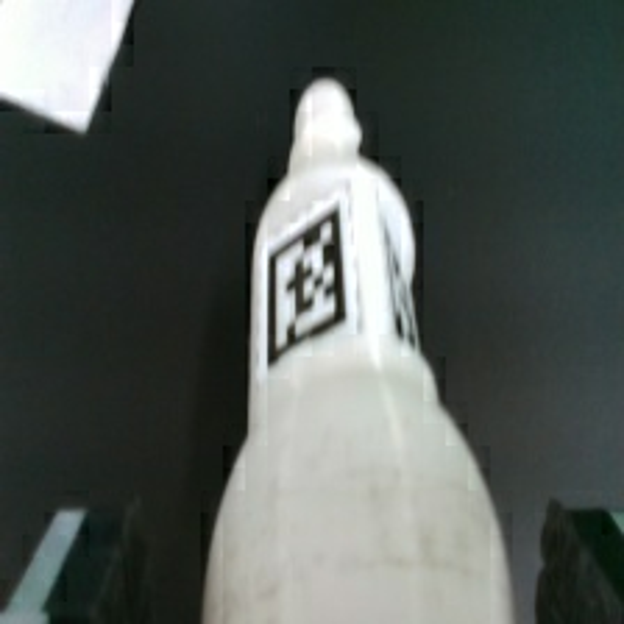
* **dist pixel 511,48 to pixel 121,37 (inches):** 6.4
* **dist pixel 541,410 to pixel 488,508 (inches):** 2.9
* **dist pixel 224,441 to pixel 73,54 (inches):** 4.3
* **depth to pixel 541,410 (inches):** 5.6
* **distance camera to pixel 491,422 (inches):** 5.5
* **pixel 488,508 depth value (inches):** 3.2
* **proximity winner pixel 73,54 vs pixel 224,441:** pixel 224,441
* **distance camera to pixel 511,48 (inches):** 7.5
